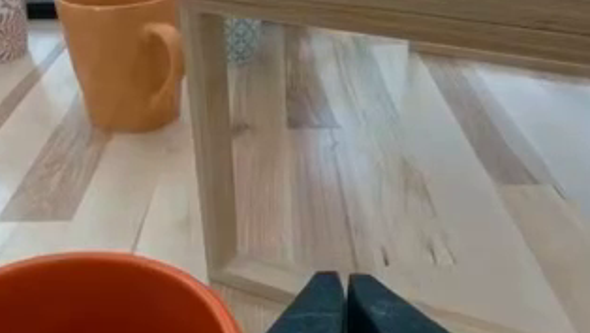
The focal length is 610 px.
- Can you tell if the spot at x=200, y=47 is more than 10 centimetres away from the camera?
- yes
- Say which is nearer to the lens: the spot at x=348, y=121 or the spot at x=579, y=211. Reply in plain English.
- The spot at x=579, y=211 is nearer.
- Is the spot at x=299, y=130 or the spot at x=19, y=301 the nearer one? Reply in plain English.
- The spot at x=19, y=301 sits closer.
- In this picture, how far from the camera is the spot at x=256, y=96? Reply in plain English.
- Somewhere near 53.6 centimetres.
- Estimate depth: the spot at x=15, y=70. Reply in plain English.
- It's 59.5 centimetres away.
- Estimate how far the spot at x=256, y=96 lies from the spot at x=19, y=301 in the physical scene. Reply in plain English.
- The distance is about 38.7 centimetres.
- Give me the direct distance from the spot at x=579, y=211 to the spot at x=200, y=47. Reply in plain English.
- Around 26.6 centimetres, point to point.
